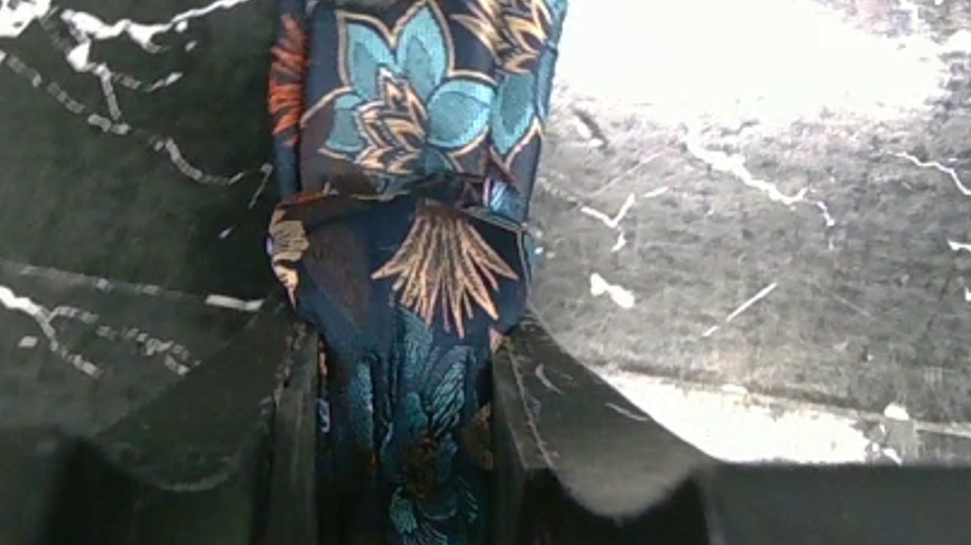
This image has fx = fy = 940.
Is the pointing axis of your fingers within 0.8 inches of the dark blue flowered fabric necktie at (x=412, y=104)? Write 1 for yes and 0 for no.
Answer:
0
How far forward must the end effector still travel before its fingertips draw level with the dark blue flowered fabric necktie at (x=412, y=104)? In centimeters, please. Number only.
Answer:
0.6
